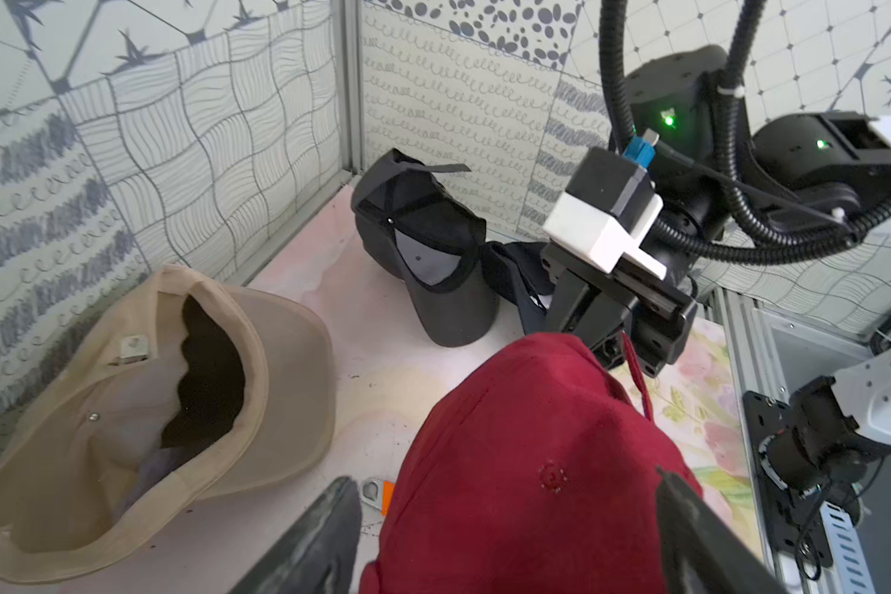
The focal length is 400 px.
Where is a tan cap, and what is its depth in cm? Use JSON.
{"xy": [126, 419], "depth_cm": 39.6}
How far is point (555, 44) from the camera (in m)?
0.57
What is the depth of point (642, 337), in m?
0.25
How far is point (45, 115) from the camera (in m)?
0.30
